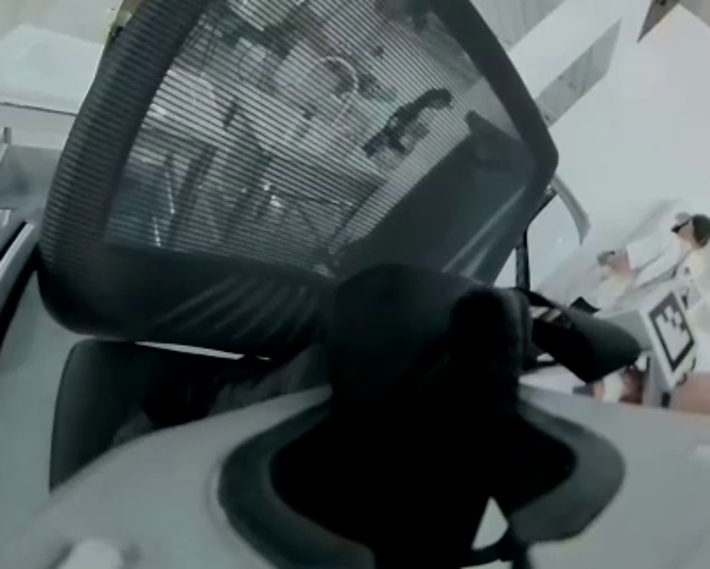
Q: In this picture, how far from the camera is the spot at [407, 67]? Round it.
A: approximately 19 centimeters
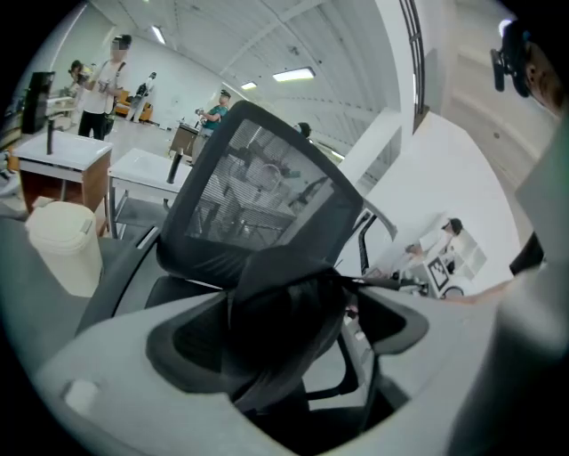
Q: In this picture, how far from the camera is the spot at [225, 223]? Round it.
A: approximately 29 centimeters
